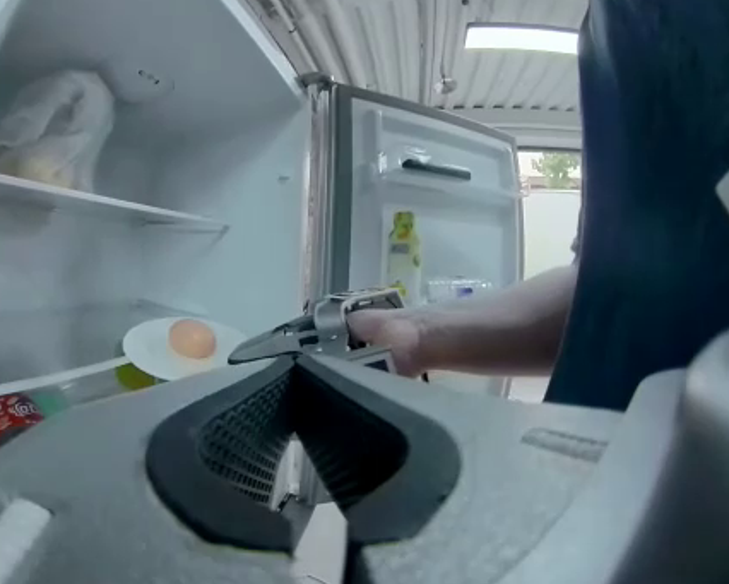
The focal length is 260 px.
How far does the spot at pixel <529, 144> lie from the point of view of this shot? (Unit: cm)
I'd say 269.7 cm.

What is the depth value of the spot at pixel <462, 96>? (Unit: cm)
It's about 228.8 cm away.

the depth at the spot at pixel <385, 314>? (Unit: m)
Roughly 0.241 m from the viewpoint.

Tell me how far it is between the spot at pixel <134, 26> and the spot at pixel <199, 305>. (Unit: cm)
approx 48.0 cm

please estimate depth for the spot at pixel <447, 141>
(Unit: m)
It's roughly 0.465 m from the lens.

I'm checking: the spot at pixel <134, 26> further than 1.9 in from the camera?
yes

